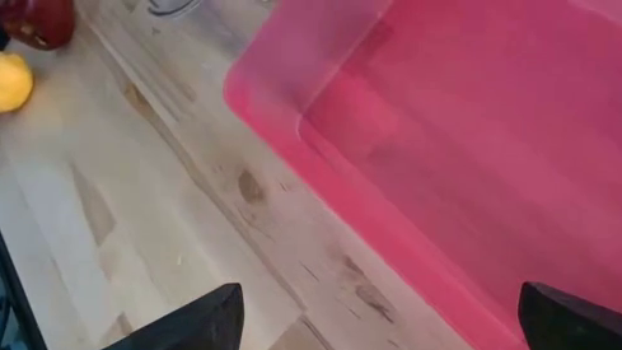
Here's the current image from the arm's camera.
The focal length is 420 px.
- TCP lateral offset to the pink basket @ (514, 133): 0.084 m right
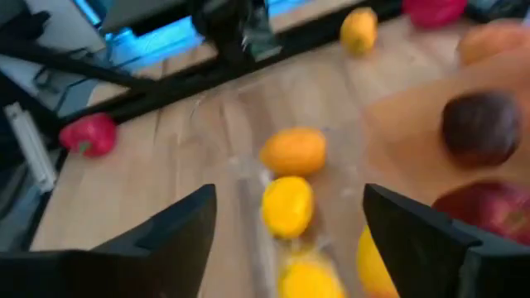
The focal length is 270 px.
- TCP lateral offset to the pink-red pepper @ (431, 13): 0.231 m right
